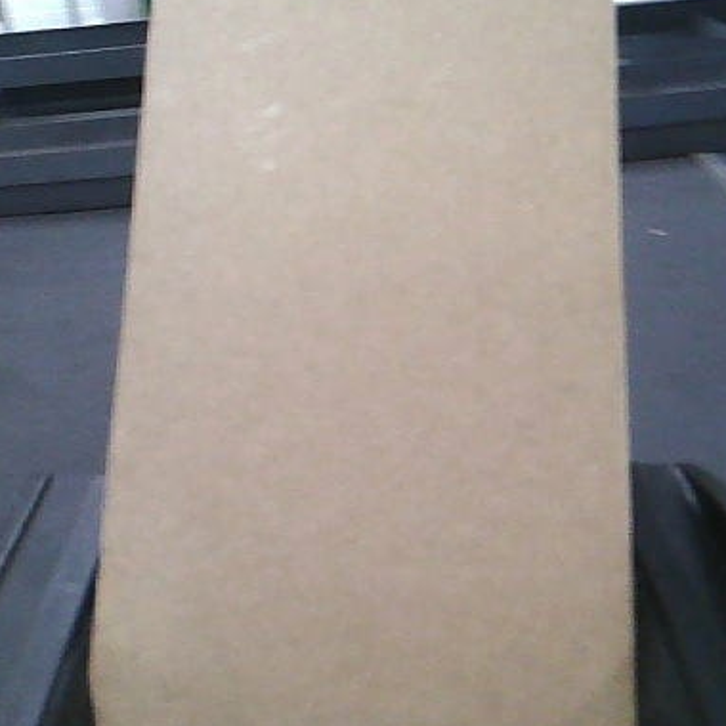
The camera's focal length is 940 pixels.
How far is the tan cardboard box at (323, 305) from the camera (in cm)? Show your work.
Real span ≈ 4.9 cm
Opposite edges: (125, 305), (623, 305)
Span in the image = 623 − 125 = 498 px
Depth = focal length × real span ÷ span in the image = 940 × 4.9 ÷ 498 = 9.2 cm
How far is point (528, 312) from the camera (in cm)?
8.9
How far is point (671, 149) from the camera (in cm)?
100.6
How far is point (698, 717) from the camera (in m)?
0.074
